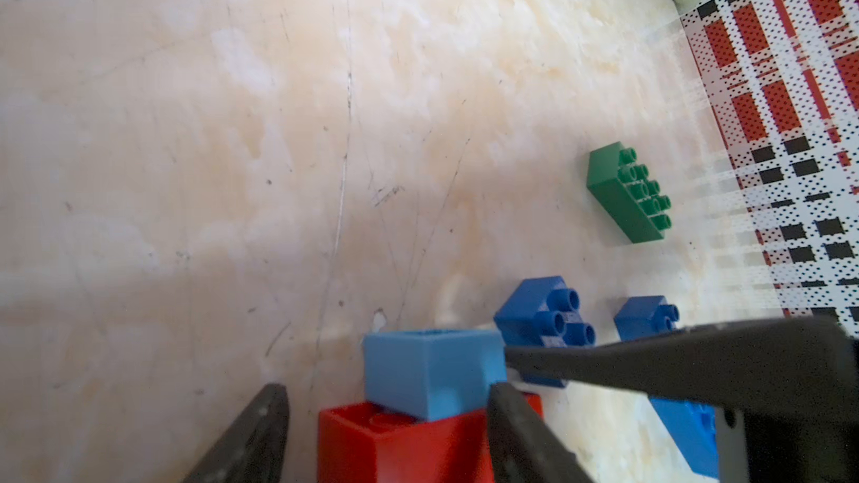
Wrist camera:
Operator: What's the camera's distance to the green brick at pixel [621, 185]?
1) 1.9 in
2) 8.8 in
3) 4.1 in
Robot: 2)
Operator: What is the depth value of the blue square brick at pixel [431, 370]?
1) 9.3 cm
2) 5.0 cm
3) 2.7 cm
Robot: 1)
